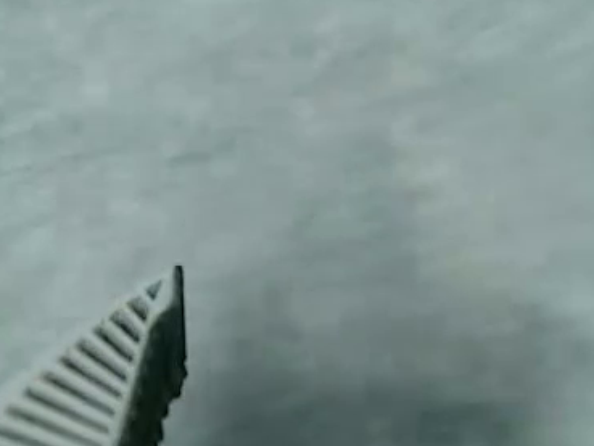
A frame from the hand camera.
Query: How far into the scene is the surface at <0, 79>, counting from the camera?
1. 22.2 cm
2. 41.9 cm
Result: 1. 22.2 cm
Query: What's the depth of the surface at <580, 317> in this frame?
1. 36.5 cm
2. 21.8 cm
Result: 2. 21.8 cm
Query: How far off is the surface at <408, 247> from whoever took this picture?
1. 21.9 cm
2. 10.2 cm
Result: 1. 21.9 cm
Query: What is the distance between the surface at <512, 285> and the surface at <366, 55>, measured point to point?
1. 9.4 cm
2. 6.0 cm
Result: 1. 9.4 cm
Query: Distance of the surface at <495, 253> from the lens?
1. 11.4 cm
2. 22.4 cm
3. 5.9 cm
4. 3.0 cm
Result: 2. 22.4 cm
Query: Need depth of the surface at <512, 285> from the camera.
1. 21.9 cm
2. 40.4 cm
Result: 1. 21.9 cm
